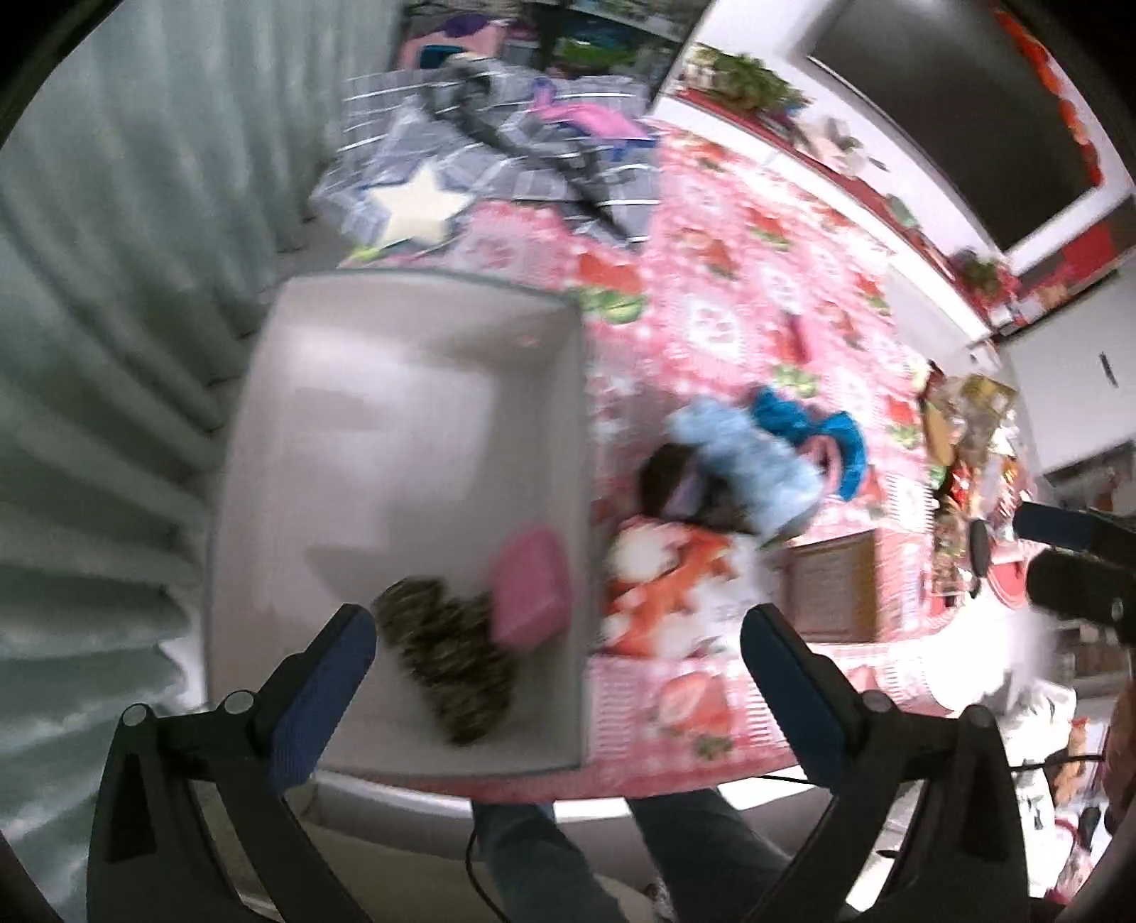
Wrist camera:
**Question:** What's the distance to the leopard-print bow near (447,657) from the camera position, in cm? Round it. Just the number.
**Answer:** 24

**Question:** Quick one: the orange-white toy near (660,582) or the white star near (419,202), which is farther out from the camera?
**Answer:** white star

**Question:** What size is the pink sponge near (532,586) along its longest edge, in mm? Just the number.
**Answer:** 72

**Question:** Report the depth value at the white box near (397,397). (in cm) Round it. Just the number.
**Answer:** 31

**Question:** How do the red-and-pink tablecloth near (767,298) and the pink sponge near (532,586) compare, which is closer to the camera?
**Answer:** pink sponge

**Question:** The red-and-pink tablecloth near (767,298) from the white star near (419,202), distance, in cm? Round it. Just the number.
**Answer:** 42

